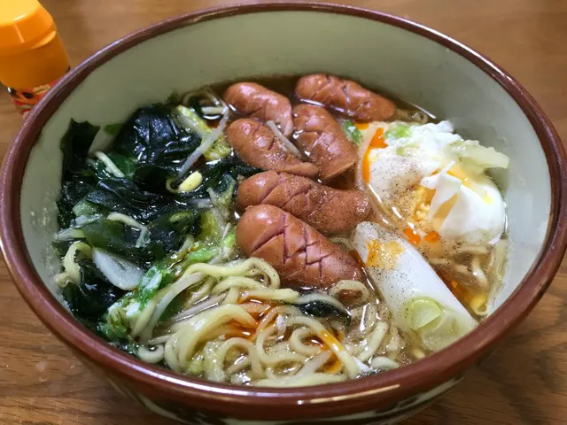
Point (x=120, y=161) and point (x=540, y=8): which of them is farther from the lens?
point (x=540, y=8)

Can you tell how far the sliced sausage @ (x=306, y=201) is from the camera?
about 29.0 cm

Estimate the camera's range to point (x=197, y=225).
about 29.0 cm

